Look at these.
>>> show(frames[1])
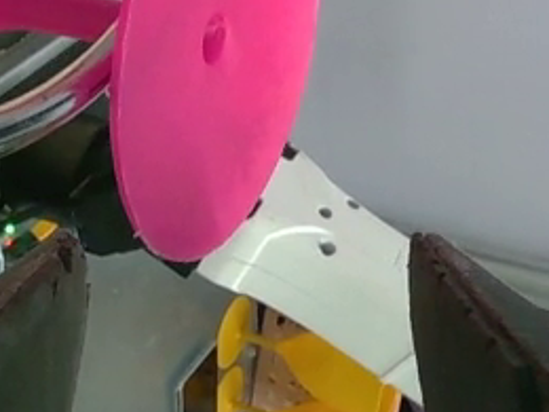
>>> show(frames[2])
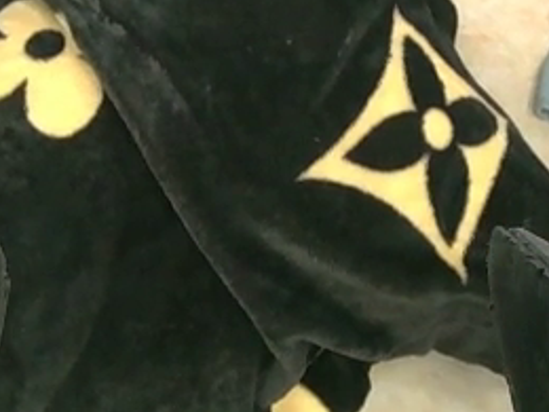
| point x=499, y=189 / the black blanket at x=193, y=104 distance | 17.3cm |
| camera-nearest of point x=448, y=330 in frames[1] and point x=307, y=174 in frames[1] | Point x=448, y=330 in frames[1] |
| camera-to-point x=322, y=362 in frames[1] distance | 82.8cm |
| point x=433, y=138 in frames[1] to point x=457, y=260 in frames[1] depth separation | 59.4cm |
